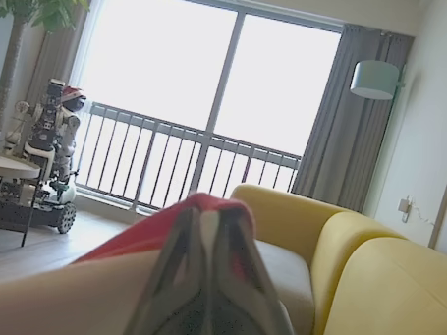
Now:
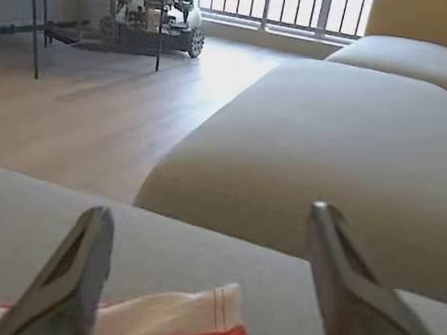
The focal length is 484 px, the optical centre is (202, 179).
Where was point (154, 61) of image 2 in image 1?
[21, 236]
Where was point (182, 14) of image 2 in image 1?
[56, 192]
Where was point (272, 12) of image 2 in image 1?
[143, 196]
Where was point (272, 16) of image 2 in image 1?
[143, 199]
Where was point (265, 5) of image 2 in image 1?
[137, 189]
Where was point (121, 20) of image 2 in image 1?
out of view
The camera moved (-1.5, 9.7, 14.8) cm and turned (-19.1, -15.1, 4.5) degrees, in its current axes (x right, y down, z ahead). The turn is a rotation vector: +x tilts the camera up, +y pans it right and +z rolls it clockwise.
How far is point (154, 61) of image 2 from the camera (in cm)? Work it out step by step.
Same point in image 1: (21, 236)
Lens distortion: small
Corrected for the turn = (21, 236) rotated by (19.1, 15.1, -4.5) degrees = (154, 82)
Shift in y = 82 − 61 = 21 px
Pixels from centre = 82 − 179 = -97 px
Depth = (focal length × move down − pixels from centre × move ahead) ÷ shift = (484 × 9.7 − (-97) × 14.8) ÷ 21 = (4694.8 − (-1435.6)) ÷ 21 = 6130.4 ÷ 21 = 291.9 cm
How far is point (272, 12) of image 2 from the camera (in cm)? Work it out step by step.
Same point in image 1: (143, 196)
Lens distortion: small
Corrected for the turn = (143, 196) rotated by (19.1, 15.1, -4.5) degrees = (268, 29)
Shift in y = 29 − 12 = 17 px
Pixels from centre = 29 − 179 = -150 px
Depth = (focal length × move down − pixels from centre × move ahead) ÷ shift = (484 × 9.7 − (-150) × 14.8) ÷ 17 = (4694.8 − (-2220)) ÷ 17 = 6914.8 ÷ 17 = 406.8 cm
